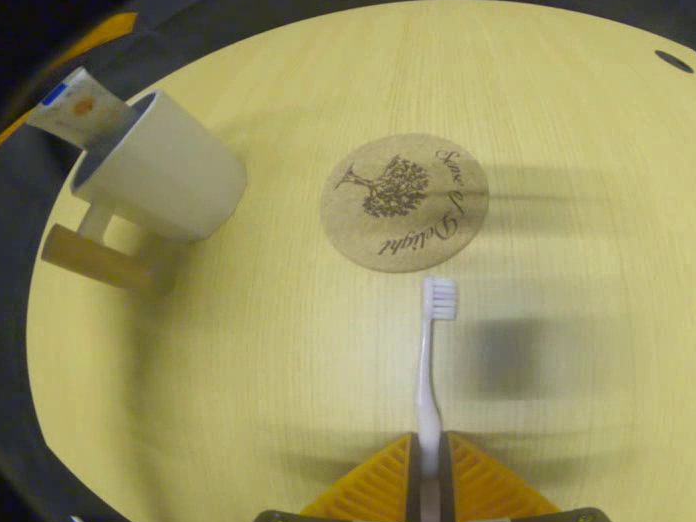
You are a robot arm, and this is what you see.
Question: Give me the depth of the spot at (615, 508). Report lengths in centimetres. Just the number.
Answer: 7.3

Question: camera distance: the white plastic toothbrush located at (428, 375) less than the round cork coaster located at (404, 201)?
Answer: Yes.

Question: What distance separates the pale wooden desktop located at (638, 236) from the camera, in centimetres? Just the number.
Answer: 11.9

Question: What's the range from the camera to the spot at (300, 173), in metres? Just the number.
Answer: 0.201

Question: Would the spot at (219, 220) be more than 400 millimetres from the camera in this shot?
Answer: No.

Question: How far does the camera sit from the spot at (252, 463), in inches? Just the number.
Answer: 6.0

